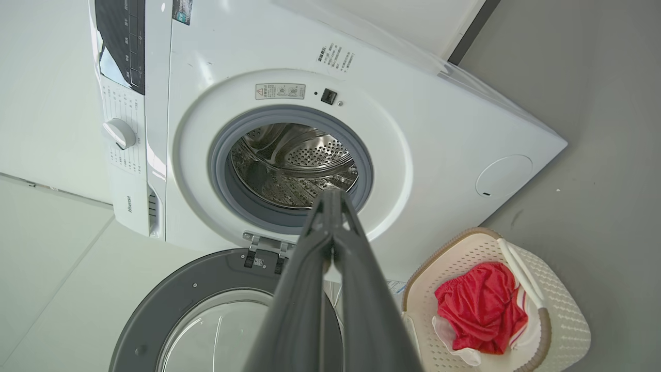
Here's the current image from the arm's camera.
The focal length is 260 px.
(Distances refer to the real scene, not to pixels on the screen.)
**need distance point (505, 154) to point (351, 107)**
approx 0.313 metres

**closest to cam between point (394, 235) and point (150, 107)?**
It's point (150, 107).

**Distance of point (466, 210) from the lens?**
Looks like 0.579 metres.

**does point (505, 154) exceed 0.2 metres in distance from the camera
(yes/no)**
Yes.

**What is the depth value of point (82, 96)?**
Close to 0.996 metres.

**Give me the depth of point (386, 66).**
0.381 metres.

